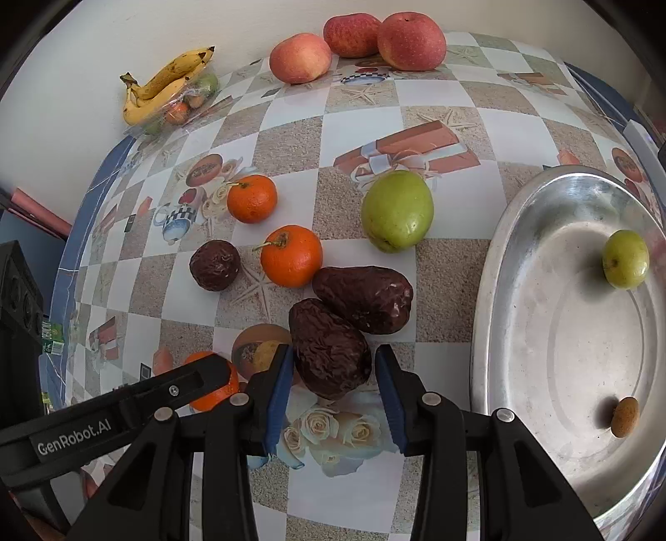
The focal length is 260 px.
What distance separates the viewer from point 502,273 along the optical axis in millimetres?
97

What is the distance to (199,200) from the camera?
0.677 feet

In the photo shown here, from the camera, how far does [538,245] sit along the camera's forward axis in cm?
11.4

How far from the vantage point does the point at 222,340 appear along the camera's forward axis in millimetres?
157

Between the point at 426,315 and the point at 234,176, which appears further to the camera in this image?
the point at 234,176

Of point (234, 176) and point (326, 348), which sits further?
point (234, 176)

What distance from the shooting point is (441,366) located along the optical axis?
0.389 feet

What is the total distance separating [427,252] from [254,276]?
0.360 feet

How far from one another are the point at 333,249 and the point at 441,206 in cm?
7.3

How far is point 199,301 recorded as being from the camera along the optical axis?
17.1 cm

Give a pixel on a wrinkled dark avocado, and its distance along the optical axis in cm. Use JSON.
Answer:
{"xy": [329, 350], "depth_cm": 10.7}

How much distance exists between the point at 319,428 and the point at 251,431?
0.236ft

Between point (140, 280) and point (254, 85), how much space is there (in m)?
0.29

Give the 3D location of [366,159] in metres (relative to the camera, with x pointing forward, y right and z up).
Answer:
(0.163, 0.024, 0.089)

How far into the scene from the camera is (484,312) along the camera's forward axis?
0.09 metres

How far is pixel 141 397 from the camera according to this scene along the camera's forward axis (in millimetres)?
77

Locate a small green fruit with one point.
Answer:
(626, 258)

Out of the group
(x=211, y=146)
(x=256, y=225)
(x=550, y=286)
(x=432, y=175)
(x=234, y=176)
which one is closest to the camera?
(x=550, y=286)

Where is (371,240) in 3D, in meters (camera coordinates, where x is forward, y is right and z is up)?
(0.129, 0.021, 0.024)

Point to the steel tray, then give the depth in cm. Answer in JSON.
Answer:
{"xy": [519, 258], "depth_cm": 11.1}
